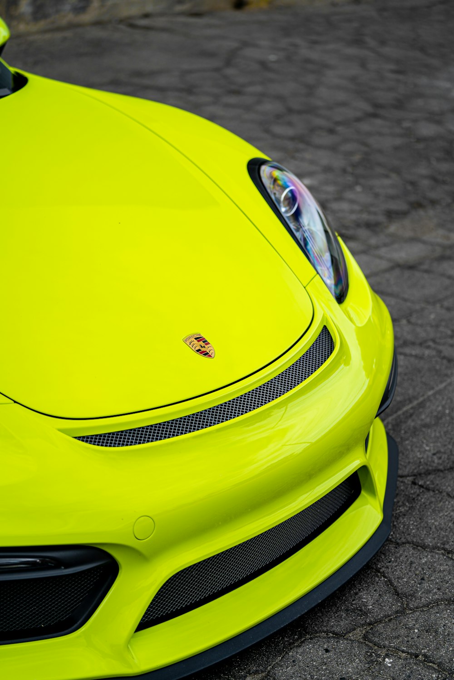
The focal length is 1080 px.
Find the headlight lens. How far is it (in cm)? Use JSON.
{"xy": [307, 225], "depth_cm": 306.8}
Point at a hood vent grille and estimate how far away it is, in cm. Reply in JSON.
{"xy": [226, 407], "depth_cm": 250.8}
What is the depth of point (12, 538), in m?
2.262
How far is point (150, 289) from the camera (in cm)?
269.1
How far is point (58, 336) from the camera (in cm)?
253.7
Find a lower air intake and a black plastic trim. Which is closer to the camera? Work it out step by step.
Lower air intake: at (247, 556), depth: about 252.9 cm
Black plastic trim: at (389, 387), depth: about 286.7 cm
Depths: 252.9 < 286.7
Closer to the camera: lower air intake
